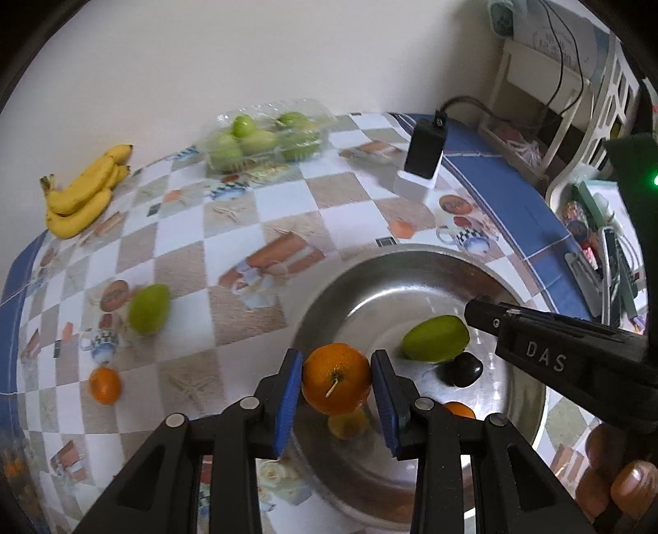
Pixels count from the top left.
Along the camera's viewing axis, the point at (156, 206) is 11 inches out.
In this image, the depth of the point at (393, 346) is roughly 8 inches.
Of the point at (170, 212) and the point at (376, 374), the more distant from the viewpoint is the point at (170, 212).
Between the point at (343, 94) and the point at (510, 271), the lens is nearest to the point at (510, 271).
The point at (156, 206) lies at a distance from the point at (510, 271) of about 18 inches.
